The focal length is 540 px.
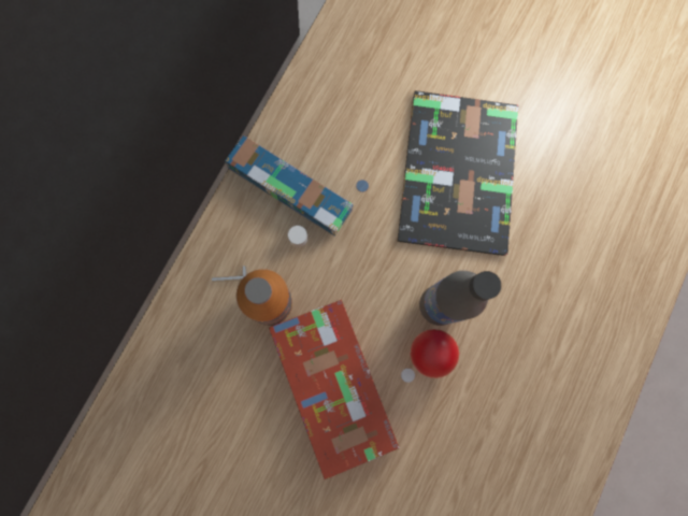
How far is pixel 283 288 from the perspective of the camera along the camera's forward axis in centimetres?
67.5

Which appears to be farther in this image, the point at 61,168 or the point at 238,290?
the point at 61,168

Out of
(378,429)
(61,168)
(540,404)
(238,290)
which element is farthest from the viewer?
(61,168)

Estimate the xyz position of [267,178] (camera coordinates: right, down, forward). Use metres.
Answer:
(-0.110, -0.113, 0.782)

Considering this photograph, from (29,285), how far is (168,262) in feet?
2.036

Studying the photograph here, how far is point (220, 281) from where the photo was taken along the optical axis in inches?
30.88

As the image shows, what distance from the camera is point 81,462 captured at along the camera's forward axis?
73.6 cm

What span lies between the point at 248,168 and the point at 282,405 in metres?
0.340

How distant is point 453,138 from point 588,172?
0.715ft

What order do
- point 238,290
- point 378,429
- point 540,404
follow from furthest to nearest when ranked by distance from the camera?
point 540,404 > point 378,429 > point 238,290

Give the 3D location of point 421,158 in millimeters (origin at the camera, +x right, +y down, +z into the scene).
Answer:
(118, -150, 823)

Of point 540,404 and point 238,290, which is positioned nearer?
point 238,290

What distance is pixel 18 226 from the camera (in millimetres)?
866

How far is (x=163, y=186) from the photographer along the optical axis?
1.314 m

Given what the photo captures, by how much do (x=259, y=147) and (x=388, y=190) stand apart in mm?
201

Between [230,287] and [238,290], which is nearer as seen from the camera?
[238,290]

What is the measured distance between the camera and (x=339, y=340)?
748 millimetres

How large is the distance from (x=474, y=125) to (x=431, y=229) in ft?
0.590

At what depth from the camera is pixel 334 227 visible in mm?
773

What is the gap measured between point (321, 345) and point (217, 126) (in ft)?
2.966

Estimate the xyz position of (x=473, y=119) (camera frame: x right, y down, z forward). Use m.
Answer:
(0.199, -0.213, 0.838)

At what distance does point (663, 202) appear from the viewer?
839 millimetres

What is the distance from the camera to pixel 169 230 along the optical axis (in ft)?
4.871
